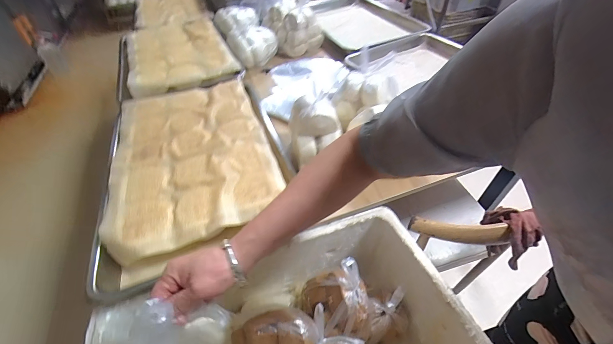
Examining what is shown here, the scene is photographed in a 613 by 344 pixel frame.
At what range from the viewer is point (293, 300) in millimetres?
604

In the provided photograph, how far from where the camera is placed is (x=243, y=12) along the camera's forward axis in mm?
1159

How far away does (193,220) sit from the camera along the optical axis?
499mm

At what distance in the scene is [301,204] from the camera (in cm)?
33.4

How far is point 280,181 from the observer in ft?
1.821

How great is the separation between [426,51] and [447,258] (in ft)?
2.429

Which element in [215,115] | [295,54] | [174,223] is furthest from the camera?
[295,54]

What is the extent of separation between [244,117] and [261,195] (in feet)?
0.935

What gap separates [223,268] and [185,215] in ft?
0.850

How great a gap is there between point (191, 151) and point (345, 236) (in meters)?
0.400

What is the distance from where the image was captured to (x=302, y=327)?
0.456 meters

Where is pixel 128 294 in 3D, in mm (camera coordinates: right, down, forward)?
(-289, 199, 439)

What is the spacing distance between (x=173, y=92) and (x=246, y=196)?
19.87 inches

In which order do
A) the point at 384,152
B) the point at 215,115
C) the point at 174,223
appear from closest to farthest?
the point at 384,152, the point at 174,223, the point at 215,115

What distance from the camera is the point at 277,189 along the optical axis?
0.536 m

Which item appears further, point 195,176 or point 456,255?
point 456,255

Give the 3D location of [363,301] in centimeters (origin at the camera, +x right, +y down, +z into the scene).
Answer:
(10.6, 23.9, 49.9)

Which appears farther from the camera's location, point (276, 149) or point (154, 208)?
point (276, 149)

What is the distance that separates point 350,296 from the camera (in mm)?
495

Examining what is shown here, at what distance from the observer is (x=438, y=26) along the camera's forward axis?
2.162 m

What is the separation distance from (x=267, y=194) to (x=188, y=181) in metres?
0.180

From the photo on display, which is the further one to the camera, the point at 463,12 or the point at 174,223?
the point at 463,12

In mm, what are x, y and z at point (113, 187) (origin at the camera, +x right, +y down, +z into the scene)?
(-404, 33, 566)
